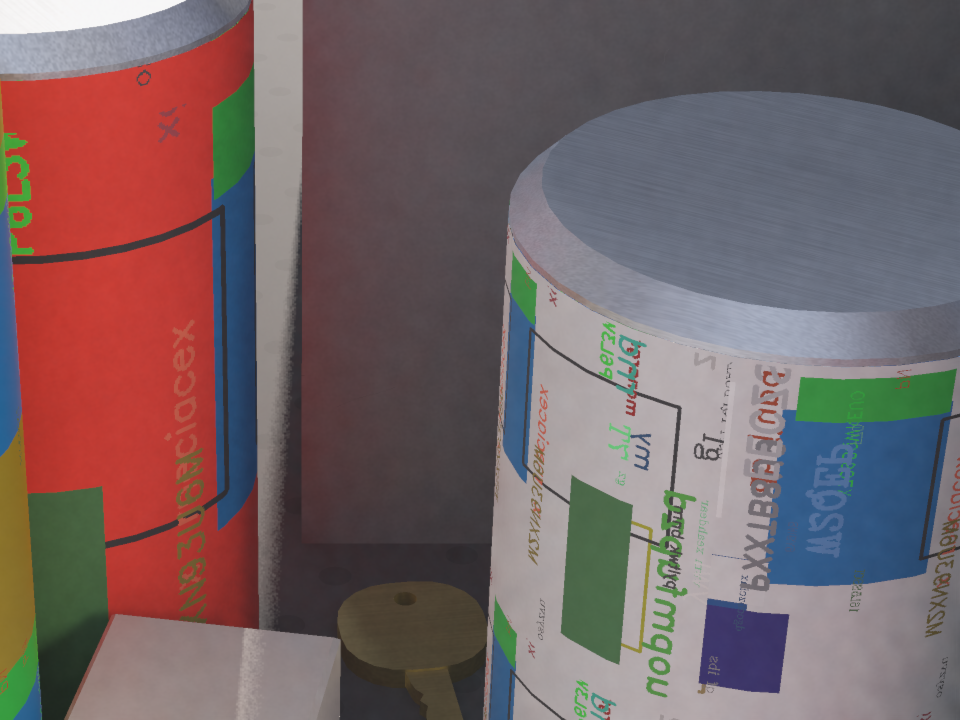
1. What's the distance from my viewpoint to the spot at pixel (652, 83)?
15.1 inches
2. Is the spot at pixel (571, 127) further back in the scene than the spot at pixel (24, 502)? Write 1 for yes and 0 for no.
1
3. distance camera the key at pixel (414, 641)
15.5 inches
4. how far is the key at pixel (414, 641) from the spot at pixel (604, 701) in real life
3.6 inches
